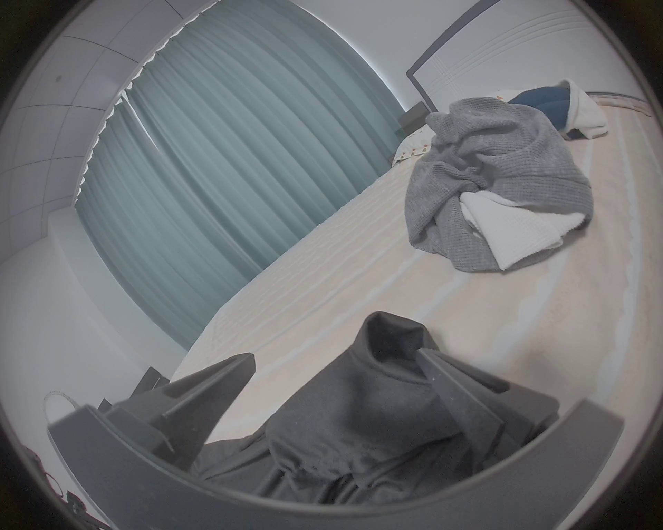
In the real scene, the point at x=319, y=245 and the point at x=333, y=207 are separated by 75.7 cm, point to point.
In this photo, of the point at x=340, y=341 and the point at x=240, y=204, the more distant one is the point at x=240, y=204.
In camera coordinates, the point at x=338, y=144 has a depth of 112.7 cm.
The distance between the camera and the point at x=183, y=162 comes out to 104.1 cm.
